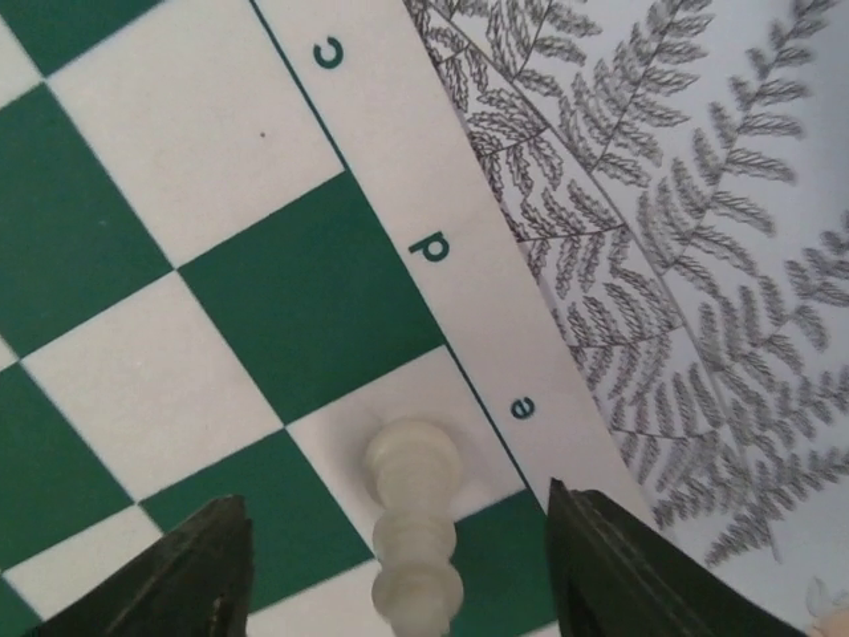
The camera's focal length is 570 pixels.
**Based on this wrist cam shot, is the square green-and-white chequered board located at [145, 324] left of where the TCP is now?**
yes

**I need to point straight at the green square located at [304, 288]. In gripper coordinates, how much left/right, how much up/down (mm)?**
left by 20 millimetres, up by 32 millimetres

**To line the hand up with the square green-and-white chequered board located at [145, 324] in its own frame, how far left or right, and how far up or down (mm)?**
left by 51 millimetres, up by 25 millimetres

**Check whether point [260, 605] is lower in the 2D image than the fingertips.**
yes

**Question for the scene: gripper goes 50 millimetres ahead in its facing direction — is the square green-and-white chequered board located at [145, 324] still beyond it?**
no

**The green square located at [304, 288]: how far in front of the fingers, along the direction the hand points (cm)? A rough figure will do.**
approx. 3 centimetres

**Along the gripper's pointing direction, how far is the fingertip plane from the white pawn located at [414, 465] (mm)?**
approx. 15 millimetres

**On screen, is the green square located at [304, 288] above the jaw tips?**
yes

